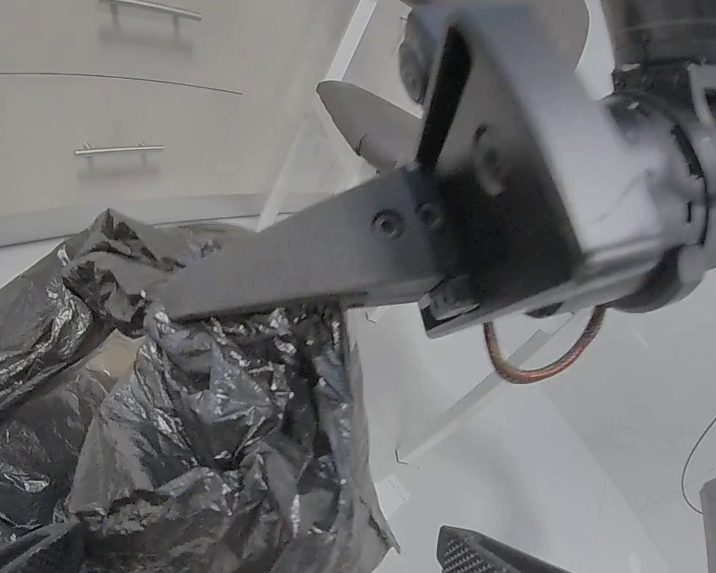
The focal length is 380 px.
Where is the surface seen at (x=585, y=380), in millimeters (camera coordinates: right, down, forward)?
(734, 270, 1145)

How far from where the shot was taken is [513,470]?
33.42 inches

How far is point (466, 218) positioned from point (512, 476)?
0.935 metres

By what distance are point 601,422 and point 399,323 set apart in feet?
2.540

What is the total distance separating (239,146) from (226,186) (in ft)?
0.318

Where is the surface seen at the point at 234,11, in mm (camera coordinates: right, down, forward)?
(-162, -432, 509)

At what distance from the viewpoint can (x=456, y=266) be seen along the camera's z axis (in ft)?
0.281

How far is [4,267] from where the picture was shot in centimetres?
45.9

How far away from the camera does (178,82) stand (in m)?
0.525

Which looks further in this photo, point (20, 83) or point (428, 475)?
point (428, 475)

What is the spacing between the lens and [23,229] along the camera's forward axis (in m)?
0.490

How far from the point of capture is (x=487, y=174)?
0.073 meters

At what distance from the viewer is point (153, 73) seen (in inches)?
18.93

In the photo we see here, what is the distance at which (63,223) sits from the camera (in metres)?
0.545

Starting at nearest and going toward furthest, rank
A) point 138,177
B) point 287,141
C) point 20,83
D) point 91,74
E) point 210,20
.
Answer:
point 20,83 < point 91,74 < point 210,20 < point 138,177 < point 287,141

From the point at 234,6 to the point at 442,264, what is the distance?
62.6cm

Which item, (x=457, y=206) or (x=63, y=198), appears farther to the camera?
(x=63, y=198)

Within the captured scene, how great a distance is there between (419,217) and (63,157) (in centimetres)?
59.8

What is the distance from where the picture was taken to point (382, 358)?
850 mm

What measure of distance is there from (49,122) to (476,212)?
582 millimetres

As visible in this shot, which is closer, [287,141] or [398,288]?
[398,288]

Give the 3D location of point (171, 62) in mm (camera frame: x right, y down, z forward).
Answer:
(-257, -349, 491)

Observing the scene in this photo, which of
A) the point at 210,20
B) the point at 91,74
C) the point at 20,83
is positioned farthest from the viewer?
the point at 210,20
